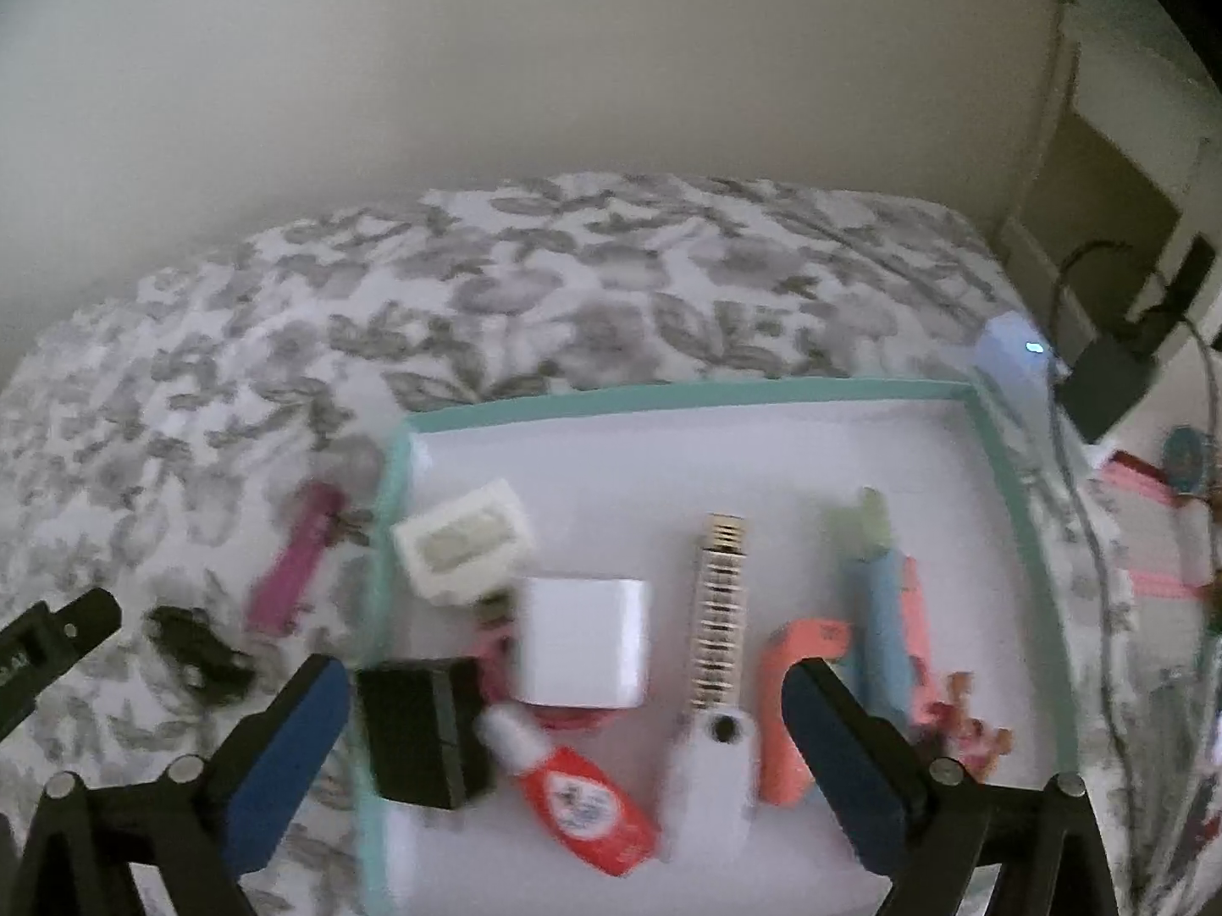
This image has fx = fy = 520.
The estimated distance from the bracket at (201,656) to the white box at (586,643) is 18.2 centimetres.
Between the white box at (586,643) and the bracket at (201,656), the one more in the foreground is the white box.
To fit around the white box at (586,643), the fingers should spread 4.4 centimetres.
